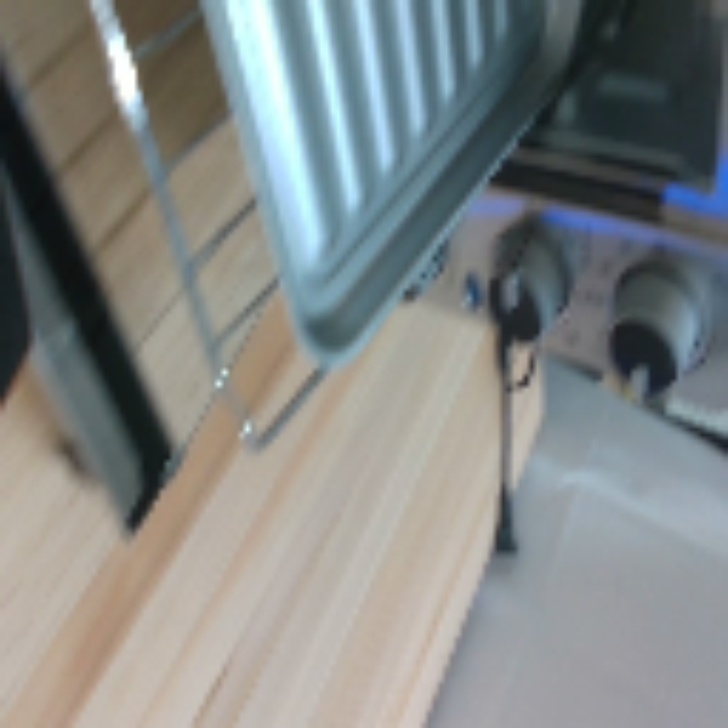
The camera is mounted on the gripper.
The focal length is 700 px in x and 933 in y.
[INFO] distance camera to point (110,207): 26.3 cm
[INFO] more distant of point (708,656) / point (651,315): point (708,656)
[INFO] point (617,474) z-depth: 80.4 cm
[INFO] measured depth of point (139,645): 33.3 cm
